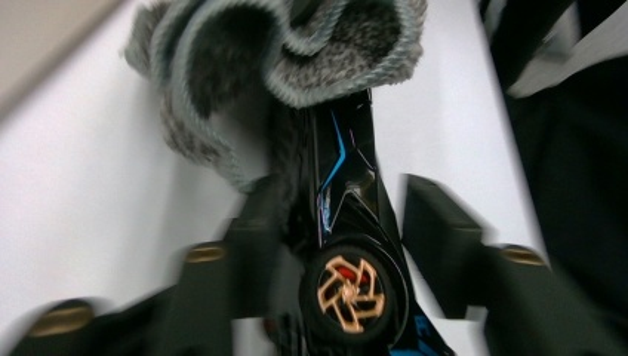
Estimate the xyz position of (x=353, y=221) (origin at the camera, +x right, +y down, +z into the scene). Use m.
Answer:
(0.010, 0.011, 0.084)

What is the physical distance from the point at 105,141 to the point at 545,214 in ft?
0.981

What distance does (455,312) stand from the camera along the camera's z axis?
0.244 feet

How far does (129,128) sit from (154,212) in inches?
1.95

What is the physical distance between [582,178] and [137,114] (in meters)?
0.317

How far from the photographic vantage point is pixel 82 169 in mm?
152

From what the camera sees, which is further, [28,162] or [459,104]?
[459,104]

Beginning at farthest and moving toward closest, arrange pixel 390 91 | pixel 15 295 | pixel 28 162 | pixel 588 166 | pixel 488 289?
pixel 588 166 > pixel 390 91 > pixel 28 162 > pixel 15 295 > pixel 488 289

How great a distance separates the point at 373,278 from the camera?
7.4 cm

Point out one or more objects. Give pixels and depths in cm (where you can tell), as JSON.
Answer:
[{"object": "black toy car", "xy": [348, 223], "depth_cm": 8.4}, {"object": "fuzzy grey cloth", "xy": [296, 61]}]

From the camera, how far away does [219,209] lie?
15.0 cm

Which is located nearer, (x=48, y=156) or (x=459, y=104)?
(x=48, y=156)

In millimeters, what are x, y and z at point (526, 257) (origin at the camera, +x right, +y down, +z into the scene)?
(42, 16, 63)

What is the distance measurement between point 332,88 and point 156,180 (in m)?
0.101

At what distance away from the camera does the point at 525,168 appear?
27.4 centimetres

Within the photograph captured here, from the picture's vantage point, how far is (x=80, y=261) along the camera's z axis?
135 millimetres

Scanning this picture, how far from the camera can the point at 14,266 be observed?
0.131 m

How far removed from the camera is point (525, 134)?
0.298 m
